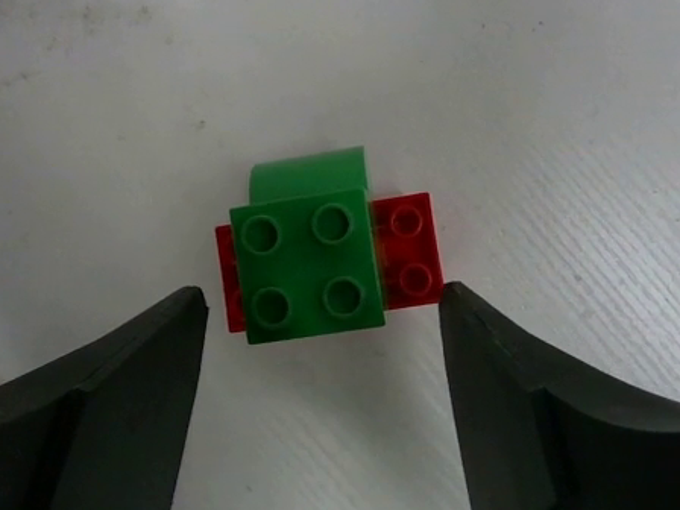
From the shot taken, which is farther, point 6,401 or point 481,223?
point 481,223

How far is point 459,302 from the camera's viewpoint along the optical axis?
0.130 m

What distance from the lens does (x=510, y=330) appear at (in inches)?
4.35

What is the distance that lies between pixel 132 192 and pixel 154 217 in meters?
0.011

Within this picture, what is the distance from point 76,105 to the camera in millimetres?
199

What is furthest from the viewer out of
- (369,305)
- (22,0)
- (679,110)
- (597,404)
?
(22,0)

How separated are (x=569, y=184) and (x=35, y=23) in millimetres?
185

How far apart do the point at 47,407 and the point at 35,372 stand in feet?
0.062

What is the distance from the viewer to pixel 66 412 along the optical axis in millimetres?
79

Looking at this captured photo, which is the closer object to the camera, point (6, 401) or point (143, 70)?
point (6, 401)

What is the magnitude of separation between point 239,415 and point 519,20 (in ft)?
0.501

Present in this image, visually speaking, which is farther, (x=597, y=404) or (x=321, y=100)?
(x=321, y=100)

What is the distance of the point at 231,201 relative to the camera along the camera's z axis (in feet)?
0.634

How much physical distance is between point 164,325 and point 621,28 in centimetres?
16.0

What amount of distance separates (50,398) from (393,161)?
130 millimetres

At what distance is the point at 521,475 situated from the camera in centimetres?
8.6

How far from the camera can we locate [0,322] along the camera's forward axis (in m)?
0.201

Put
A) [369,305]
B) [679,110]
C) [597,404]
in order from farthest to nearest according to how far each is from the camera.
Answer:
[679,110]
[369,305]
[597,404]

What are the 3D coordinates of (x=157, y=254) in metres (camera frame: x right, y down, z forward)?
(-0.059, 0.000, 0.196)

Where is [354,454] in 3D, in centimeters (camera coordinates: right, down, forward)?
(0.5, 6.2, 18.9)

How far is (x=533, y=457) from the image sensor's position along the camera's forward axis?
3.16 inches

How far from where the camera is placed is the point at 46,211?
20.0 cm

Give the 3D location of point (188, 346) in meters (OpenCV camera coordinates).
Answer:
(-0.034, 0.021, 0.138)
